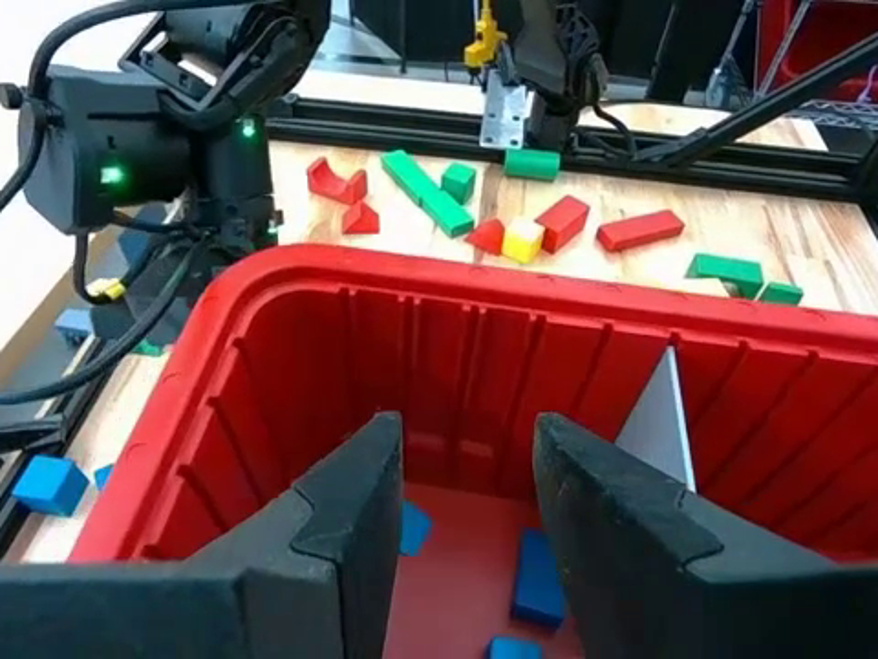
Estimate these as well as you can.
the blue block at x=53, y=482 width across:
0.041 m
